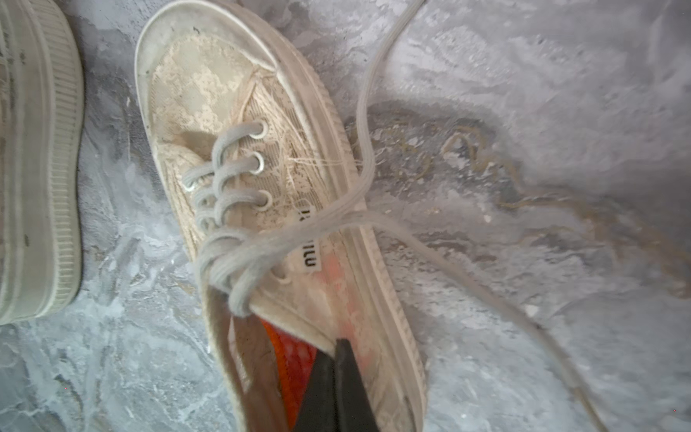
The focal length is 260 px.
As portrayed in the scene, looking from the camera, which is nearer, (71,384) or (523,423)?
(523,423)

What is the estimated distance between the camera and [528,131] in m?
0.13

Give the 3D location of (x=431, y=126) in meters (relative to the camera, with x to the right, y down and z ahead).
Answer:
(0.046, -0.045, 0.141)

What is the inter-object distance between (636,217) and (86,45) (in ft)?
1.26

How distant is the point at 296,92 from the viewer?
0.360ft

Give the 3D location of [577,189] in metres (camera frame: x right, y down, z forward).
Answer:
(0.108, -0.012, 0.126)

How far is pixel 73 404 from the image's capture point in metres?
0.23

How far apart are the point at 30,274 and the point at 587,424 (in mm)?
365

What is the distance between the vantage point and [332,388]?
0.238ft

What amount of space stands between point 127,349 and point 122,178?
131mm

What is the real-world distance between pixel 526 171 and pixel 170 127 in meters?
0.19

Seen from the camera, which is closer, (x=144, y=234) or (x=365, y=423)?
(x=365, y=423)

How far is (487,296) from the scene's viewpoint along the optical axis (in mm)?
138

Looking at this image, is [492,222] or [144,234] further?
[144,234]

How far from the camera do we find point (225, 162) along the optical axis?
12.3 cm

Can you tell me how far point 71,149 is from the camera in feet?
0.69

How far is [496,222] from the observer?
0.444 ft

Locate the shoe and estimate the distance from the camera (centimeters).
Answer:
[220, 99], 12.7 centimeters
